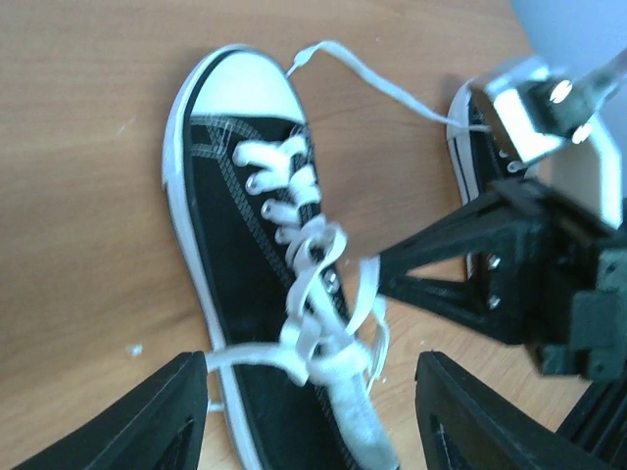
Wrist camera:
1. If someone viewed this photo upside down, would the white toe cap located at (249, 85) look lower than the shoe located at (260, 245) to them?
Yes
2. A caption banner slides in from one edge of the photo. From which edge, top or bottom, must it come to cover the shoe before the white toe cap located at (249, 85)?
Bottom
